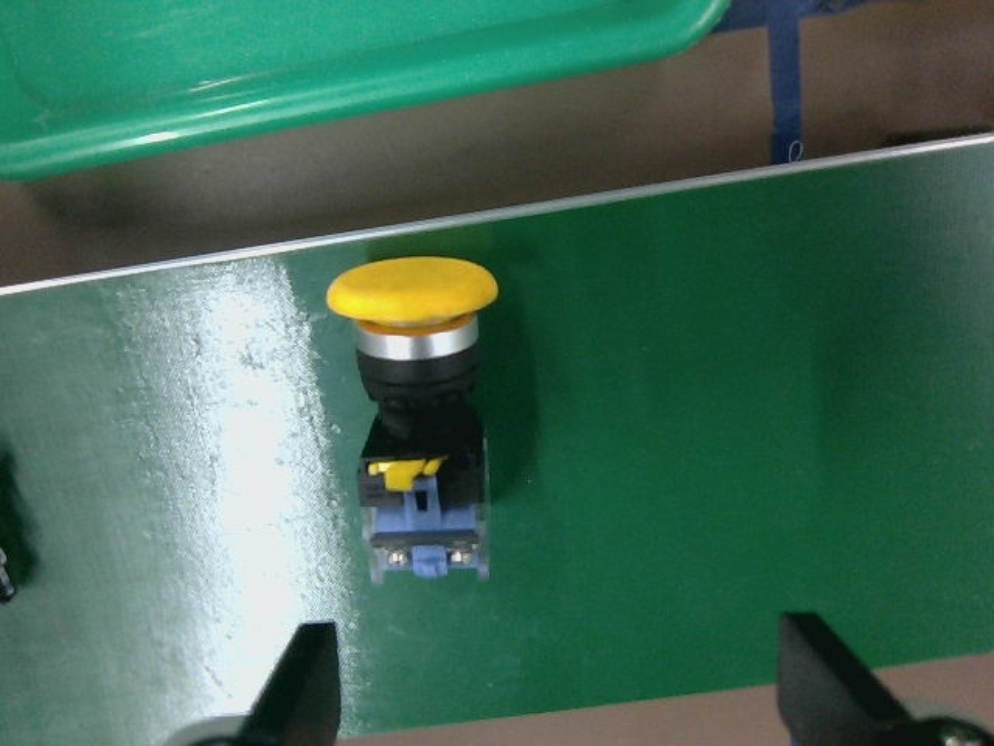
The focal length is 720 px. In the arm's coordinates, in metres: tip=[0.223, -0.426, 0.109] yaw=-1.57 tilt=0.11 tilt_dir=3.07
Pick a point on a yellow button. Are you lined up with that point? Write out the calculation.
Yellow button: at (415, 291)
Going straight down, the gripper lands at: (543, 540)
Error right in the picture ≈ -0.029 m
Error up in the picture ≈ 0.075 m
Picture right, in the arm's axes = (cos(yaw), sin(yaw)) = (cos(-1.57), sin(-1.57)) = (0.001, -1.000)
Picture up, in the arm's axes = (-sin(yaw), cos(yaw)) = (1.000, 0.001)
Move = error right × picture right + error up × picture up = -0.029 × (0.001, -1.000) + 0.075 × (1.000, 0.001) = (0.075, 0.029) m
New position = tip + move = (0.223, -0.426) + (0.075, 0.029) = (0.298, -0.397) m
Length of the move = √(0.075² + 0.029²) = 0.080 m
Lined up (within 0.02 m)? 0.080 ≥ 0.02, so no
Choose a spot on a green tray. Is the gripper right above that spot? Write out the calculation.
Green tray: at (109, 81)
Going straight down, the gripper lands at: (543, 540)
Error right in the picture ≈ -0.138 m
Error up in the picture ≈ 0.137 m
Picture right, in the arm's axes = (cos(yaw), sin(yaw)) = (cos(-1.57), sin(-1.57)) = (0.001, -1.000)
Picture up, in the arm's axes = (-sin(yaw), cos(yaw)) = (1.000, 0.001)
Move = error right × picture right + error up × picture up = -0.138 × (0.001, -1.000) + 0.137 × (1.000, 0.001) = (0.137, 0.138) m
New position = tip + move = (0.223, -0.426) + (0.137, 0.138) = (0.360, -0.288) m
Length of the move = √(0.137² + 0.138²) = 0.194 m
Lined up (within 0.02 m)? 0.194 ≥ 0.02, so no
